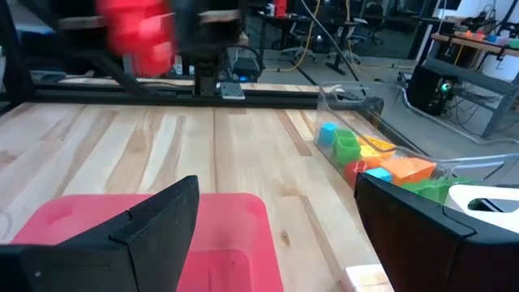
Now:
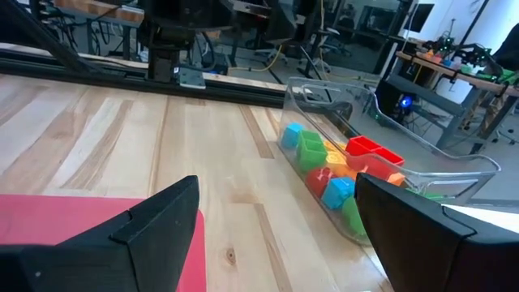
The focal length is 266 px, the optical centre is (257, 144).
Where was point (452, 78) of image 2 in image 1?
[499, 54]
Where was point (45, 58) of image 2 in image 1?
[113, 87]
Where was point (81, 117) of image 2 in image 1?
[149, 133]
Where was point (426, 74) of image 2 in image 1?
[469, 53]
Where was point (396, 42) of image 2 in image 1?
[430, 24]
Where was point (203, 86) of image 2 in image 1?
[243, 96]
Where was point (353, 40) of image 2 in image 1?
[383, 27]
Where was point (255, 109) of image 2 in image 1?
[290, 113]
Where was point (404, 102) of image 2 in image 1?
[444, 86]
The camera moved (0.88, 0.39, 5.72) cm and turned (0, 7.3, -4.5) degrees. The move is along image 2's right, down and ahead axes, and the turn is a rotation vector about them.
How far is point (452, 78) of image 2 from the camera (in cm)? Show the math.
In image 1: (499, 54)
Lens distortion: small
Corrected for the turn = (499, 54) rotated by (0, -7.3, 4.5) degrees = (449, 79)
Parallax in x = 449 − 452 = -3 px, too small to triangulate
Depth by eye ≈ 268.8 cm
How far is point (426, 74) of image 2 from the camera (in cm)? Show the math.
In image 1: (469, 53)
Lens distortion: small
Corrected for the turn = (469, 53) rotated by (0, -7.3, 4.5) degrees = (424, 75)
Parallax in x = 424 − 426 = -2 px, too small to triangulate
Depth by eye ≈ 322.1 cm
